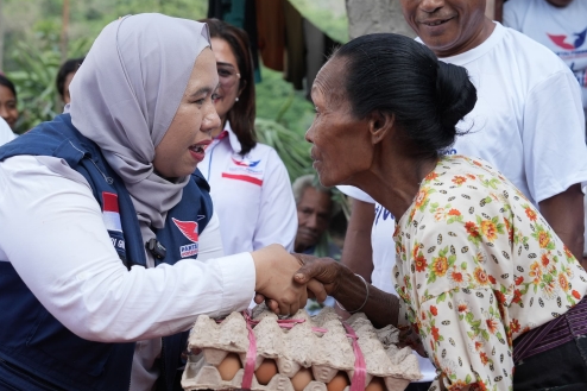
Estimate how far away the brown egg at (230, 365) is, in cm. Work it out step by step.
Opposite edges: (238, 356), (221, 377)
Physical size ≈ 6.5 cm
Size in the image = √((238 − 221)² + (377 − 356)²) = 27 px
Focal length ≈ 860 px
Distance = focal length × physical size ÷ size in the image = 860 × 6.5 ÷ 27 = 207.0 cm
